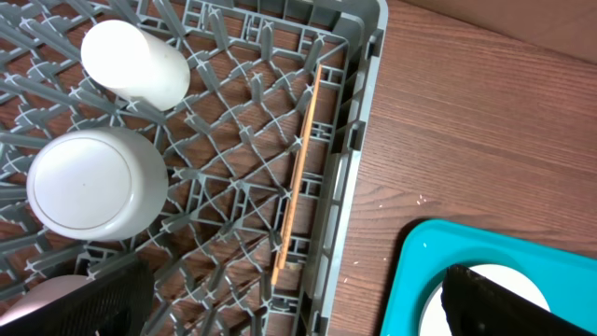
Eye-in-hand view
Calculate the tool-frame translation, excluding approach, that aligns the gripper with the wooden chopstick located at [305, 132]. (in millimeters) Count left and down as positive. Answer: [-7, 39]
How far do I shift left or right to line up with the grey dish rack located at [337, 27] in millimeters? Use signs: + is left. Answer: -45
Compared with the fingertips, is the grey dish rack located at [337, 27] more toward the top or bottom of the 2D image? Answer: top
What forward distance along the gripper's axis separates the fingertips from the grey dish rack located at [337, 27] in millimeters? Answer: 329
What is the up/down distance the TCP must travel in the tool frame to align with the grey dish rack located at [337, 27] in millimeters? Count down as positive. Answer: -64
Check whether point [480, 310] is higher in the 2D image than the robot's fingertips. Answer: no
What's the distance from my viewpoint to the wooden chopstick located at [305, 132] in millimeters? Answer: 333
